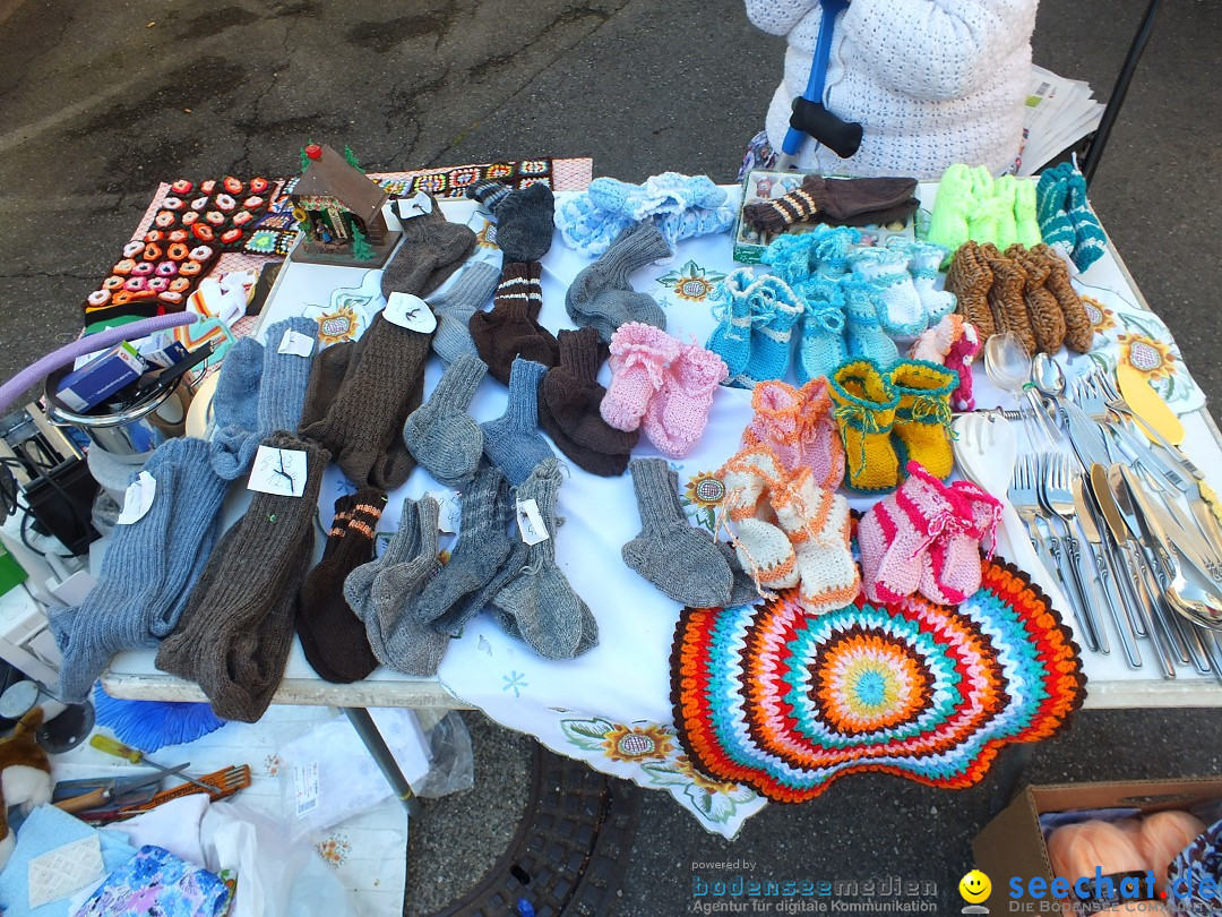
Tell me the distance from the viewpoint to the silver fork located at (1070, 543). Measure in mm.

The silver fork located at (1070, 543) sits about 860 millimeters away.

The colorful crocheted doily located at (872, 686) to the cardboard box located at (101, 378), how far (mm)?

Roughly 813 millimeters in a straight line.

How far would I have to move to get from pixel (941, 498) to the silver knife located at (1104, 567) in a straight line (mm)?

Around 177 millimeters, point to point.

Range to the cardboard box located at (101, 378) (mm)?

That's 934 millimeters.

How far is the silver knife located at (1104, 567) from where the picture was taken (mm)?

Estimated at 846 millimeters.

